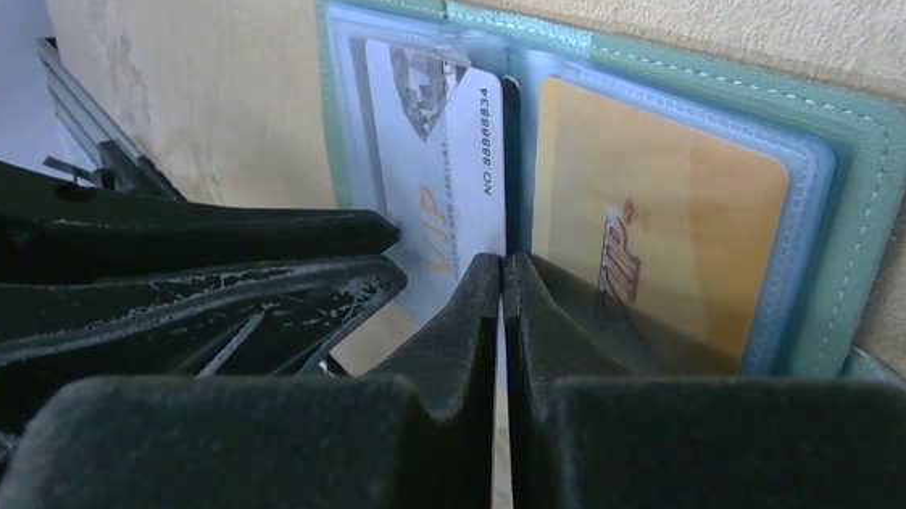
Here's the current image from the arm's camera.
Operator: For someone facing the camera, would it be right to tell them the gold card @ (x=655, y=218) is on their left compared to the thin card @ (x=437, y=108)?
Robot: Yes
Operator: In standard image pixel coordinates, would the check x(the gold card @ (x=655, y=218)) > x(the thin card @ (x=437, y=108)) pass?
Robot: Yes
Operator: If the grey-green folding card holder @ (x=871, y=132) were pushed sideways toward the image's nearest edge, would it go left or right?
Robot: Right
